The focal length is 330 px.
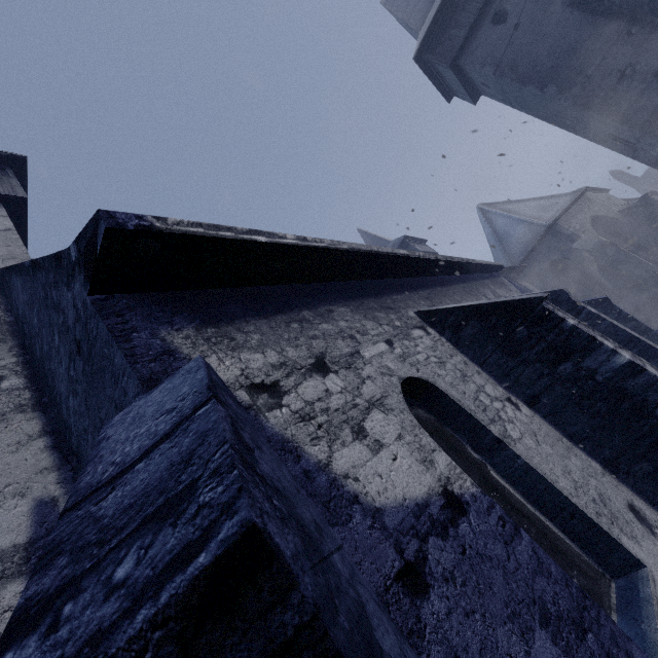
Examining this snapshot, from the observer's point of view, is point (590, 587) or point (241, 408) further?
point (590, 587)

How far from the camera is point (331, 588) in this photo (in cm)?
91

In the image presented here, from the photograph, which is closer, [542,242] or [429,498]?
[429,498]

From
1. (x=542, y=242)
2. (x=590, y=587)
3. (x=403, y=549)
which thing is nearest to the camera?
(x=403, y=549)

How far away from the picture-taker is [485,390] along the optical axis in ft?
14.1

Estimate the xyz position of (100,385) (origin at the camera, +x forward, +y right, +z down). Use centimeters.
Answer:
(264, -183, 45)

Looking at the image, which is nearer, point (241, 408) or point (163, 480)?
point (163, 480)

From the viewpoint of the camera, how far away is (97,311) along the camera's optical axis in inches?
95.3

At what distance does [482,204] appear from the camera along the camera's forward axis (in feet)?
69.3

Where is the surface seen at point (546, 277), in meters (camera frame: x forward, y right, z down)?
(17.39, 11.49, -2.74)

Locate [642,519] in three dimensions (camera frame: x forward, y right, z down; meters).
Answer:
(3.53, 3.36, 2.05)

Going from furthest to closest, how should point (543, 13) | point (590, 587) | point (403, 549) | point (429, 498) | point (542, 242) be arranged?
1. point (542, 242)
2. point (543, 13)
3. point (590, 587)
4. point (429, 498)
5. point (403, 549)

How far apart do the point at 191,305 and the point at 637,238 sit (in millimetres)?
21062

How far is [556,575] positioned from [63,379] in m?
4.73

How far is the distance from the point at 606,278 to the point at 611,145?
242 inches

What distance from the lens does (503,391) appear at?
4.51 metres

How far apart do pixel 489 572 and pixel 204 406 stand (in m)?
2.20

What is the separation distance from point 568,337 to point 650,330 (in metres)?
8.84

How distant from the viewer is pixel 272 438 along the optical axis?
2.24 meters

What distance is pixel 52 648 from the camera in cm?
69

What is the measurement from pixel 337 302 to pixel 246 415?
251 centimetres

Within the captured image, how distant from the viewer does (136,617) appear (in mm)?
636

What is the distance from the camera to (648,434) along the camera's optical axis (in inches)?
150
